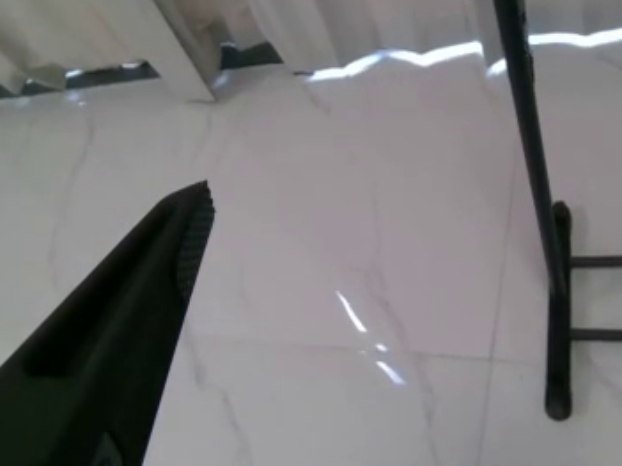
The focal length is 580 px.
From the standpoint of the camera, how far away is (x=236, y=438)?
1.032 m

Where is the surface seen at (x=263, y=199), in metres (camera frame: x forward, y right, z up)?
(1.368, -0.107, 0.078)

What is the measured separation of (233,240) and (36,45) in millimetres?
1072

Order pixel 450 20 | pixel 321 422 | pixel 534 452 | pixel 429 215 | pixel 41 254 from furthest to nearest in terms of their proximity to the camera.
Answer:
pixel 41 254, pixel 450 20, pixel 429 215, pixel 321 422, pixel 534 452

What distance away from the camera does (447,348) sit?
974 millimetres

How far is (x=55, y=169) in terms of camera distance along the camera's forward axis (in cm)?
177.9

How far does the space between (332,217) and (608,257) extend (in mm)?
562

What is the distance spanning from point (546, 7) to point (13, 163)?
5.268ft

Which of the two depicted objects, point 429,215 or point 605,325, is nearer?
point 605,325

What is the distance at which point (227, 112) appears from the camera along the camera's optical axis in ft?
5.337

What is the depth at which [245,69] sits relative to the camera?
1717 millimetres

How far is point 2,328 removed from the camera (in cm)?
145.1

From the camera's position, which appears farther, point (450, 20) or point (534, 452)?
point (450, 20)

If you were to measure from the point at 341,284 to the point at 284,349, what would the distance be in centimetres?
16.4

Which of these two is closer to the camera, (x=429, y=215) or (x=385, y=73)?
(x=429, y=215)

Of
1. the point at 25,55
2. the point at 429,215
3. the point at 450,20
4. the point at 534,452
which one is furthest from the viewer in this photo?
the point at 25,55

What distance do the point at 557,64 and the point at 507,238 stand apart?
1.581 feet

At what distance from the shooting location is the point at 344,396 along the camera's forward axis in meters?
0.995

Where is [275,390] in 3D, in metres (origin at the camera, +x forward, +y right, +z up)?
(1.056, -0.060, -0.282)

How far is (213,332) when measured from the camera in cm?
119.0

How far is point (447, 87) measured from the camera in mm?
1343

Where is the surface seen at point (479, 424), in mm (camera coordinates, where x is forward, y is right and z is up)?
(880, 262, -298)

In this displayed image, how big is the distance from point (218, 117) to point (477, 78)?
2.344 feet
